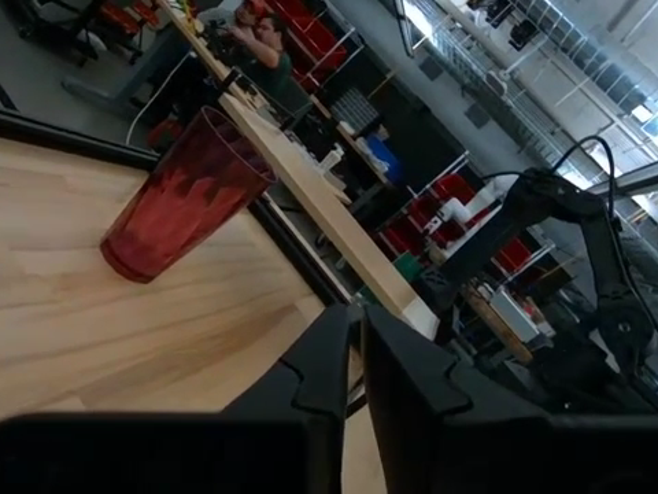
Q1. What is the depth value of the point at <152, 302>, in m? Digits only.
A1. 0.41

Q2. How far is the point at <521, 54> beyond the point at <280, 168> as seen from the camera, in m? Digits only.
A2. 3.50

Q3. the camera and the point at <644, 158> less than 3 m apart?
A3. no

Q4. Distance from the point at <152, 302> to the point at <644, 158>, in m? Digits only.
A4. 4.37

